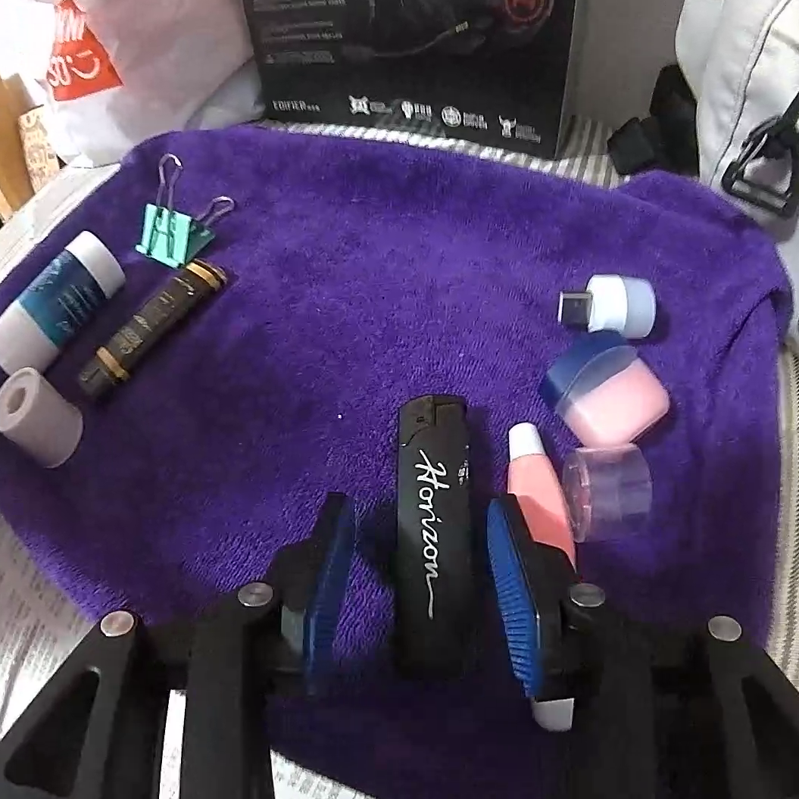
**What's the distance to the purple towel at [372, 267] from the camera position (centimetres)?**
19.1 centimetres

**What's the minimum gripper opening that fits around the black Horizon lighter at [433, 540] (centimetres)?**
2.2 centimetres

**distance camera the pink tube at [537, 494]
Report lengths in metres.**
0.124 metres

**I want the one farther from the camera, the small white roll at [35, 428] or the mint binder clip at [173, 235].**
the mint binder clip

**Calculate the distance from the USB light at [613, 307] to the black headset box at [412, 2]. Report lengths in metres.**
0.199 metres

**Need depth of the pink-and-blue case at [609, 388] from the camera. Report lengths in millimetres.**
134 millimetres

